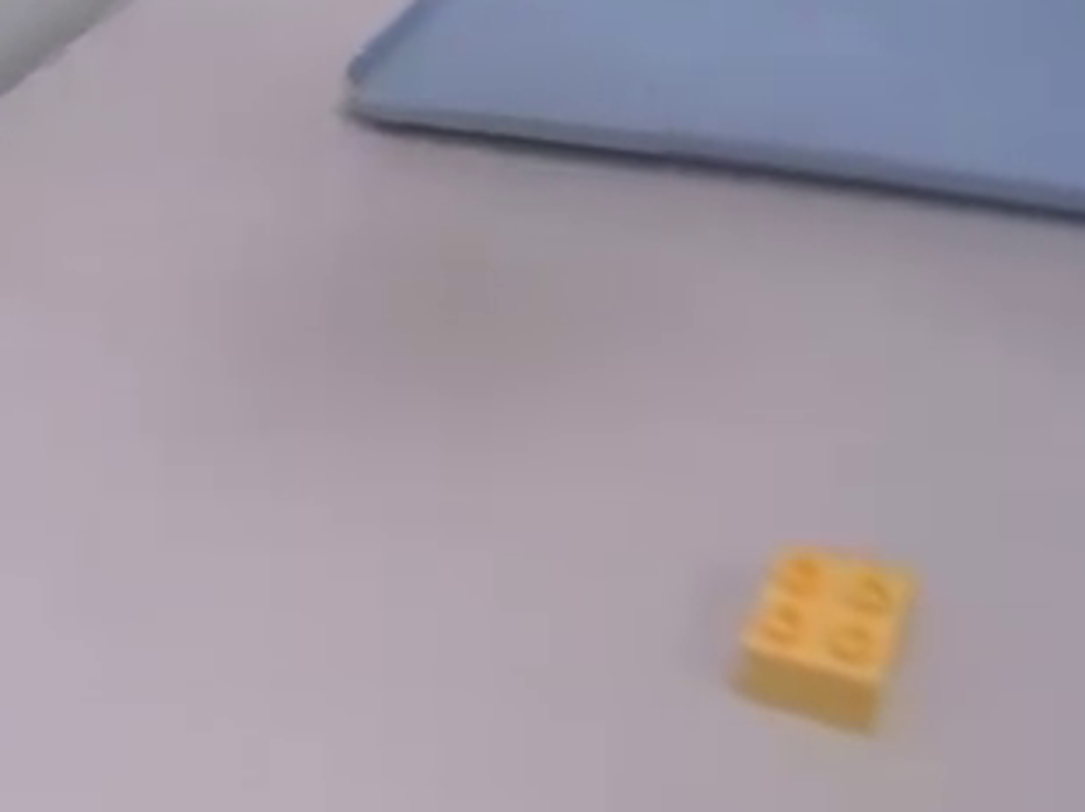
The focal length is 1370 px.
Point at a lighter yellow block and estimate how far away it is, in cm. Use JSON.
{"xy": [820, 645], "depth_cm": 31.5}
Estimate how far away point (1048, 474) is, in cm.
37.5
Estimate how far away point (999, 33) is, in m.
0.576
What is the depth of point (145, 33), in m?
0.681
